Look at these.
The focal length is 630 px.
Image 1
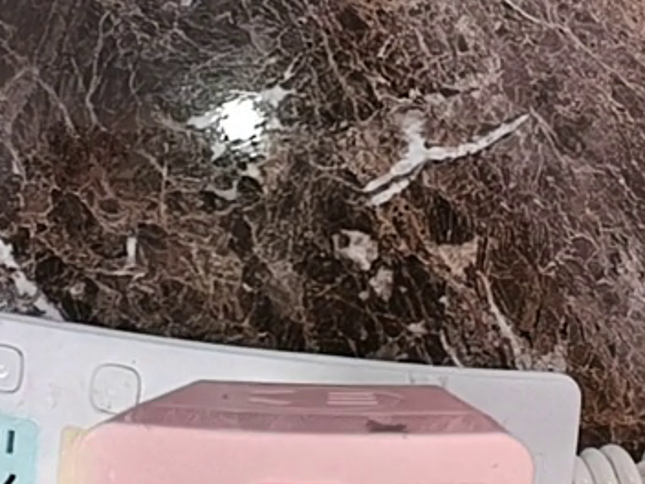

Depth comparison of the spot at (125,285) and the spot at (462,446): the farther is the spot at (125,285).
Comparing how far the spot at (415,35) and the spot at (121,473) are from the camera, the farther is the spot at (415,35).
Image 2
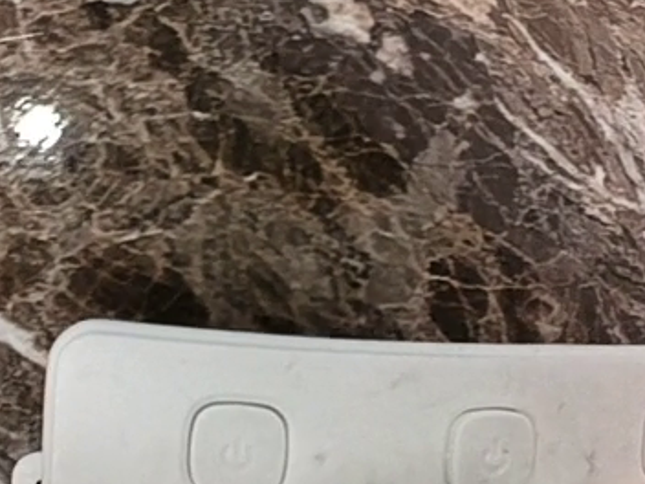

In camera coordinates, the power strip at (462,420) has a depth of 9.4 cm.
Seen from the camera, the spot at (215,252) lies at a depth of 12.6 cm.
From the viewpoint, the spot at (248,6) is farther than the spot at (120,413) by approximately 5.3 cm.
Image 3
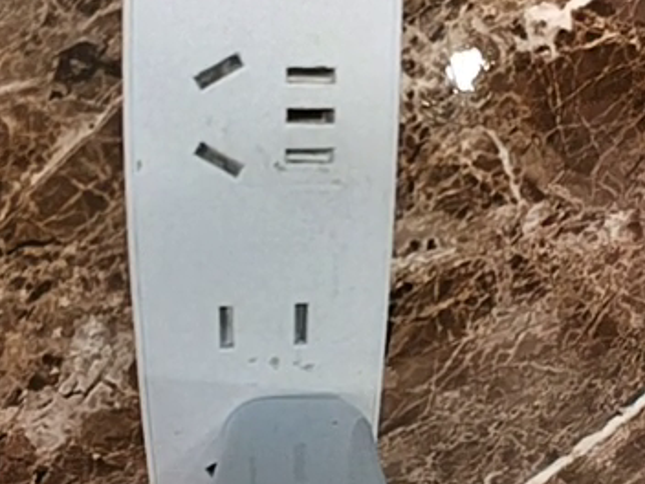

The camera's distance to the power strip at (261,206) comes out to 9.8 cm.
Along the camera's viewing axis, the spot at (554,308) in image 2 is 13.9 cm out.
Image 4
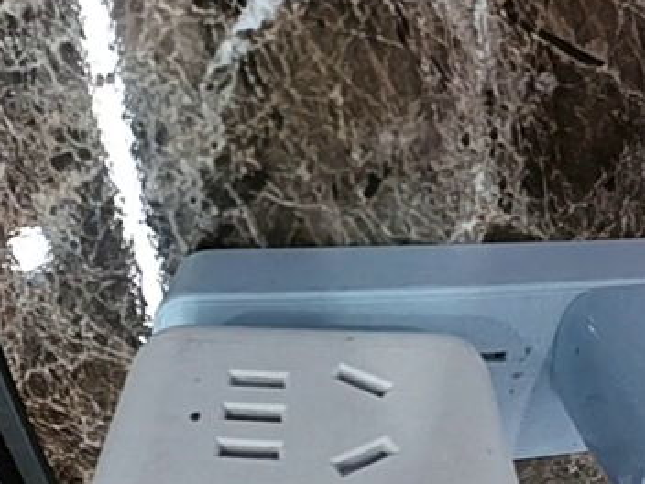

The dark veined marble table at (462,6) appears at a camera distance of 12.0 cm.
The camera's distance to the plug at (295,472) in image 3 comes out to 8.6 cm.
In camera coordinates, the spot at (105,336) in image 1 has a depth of 18.8 cm.
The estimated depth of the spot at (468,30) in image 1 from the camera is 23.7 cm.
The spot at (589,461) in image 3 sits 16.8 cm from the camera.
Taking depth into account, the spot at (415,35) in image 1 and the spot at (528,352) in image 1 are 12.8 cm apart.
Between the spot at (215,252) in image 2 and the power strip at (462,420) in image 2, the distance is 6.0 cm.
